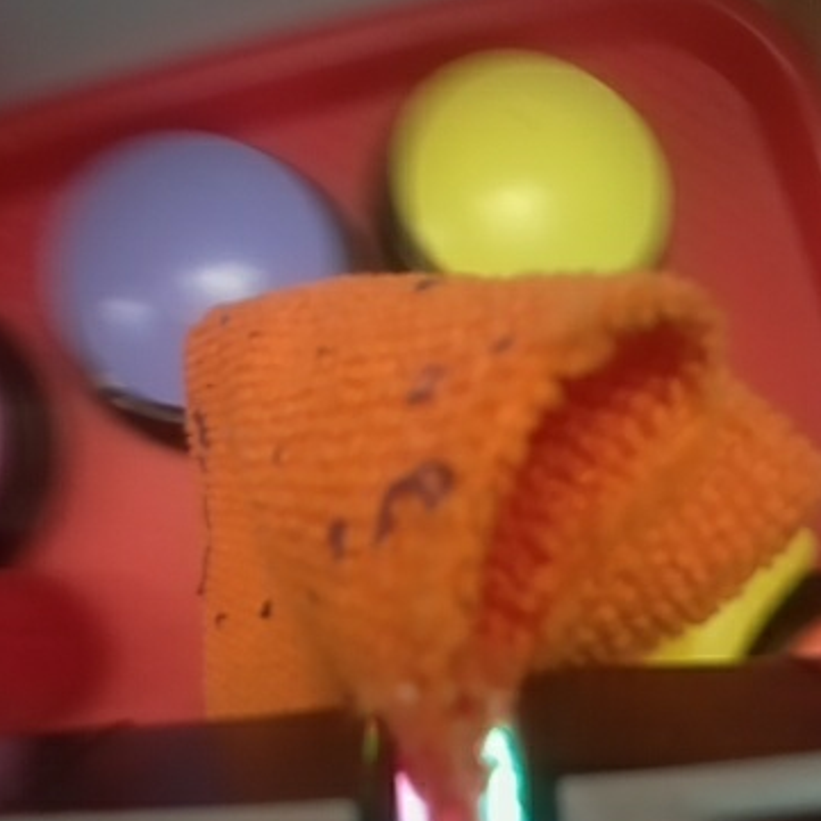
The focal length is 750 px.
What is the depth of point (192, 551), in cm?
21.0
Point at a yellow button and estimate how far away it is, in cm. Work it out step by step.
Location: (528, 162)
Opposite edges: (390, 162), (667, 162)
Size in pixels = 667 - 390 = 277 px
Real size ≈ 7.5 cm
Distance = focal length * real size / size in pixels = 750 * 7.5 / 277 = 20.3 cm
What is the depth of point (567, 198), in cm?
19.3
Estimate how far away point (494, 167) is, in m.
0.19
